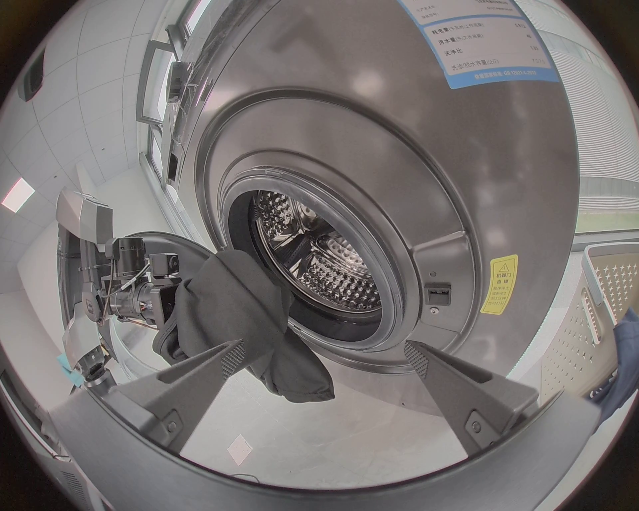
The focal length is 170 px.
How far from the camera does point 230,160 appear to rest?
0.175 m

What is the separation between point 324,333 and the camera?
328 millimetres

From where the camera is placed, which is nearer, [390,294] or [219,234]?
[390,294]

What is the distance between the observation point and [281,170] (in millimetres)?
140

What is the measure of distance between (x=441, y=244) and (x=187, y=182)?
390 mm

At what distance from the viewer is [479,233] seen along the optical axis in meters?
0.079

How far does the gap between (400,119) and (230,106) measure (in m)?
0.150

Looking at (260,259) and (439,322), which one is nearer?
(439,322)

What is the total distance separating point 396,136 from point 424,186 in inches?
1.30

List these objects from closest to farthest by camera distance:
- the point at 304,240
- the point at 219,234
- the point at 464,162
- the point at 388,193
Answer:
1. the point at 464,162
2. the point at 388,193
3. the point at 219,234
4. the point at 304,240

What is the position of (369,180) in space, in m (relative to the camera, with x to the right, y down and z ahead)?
(0.033, -0.051, 0.109)

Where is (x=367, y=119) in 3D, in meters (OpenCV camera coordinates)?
(0.027, -0.078, 0.082)

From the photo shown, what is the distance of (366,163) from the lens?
0.102 meters

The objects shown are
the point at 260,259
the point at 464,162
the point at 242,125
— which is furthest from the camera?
the point at 260,259

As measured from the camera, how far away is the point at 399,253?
0.129 m

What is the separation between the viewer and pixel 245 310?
15.7 centimetres

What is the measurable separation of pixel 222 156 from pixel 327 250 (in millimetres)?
456

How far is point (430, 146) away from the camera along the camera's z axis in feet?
0.235

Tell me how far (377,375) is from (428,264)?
11.05 inches

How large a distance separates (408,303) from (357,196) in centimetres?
10.8

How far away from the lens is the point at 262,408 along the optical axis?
488mm

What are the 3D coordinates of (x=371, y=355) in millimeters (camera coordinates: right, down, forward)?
(84, 165, 255)

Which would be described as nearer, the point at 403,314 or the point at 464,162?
the point at 464,162
